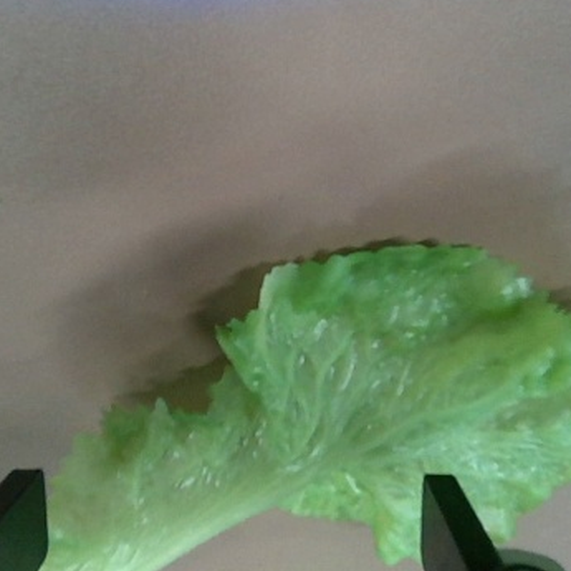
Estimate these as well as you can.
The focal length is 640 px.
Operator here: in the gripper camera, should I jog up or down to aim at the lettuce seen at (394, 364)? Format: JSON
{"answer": "up"}
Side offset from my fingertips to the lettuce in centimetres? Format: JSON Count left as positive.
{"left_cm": -3.8}
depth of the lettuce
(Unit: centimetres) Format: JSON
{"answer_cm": 15.5}
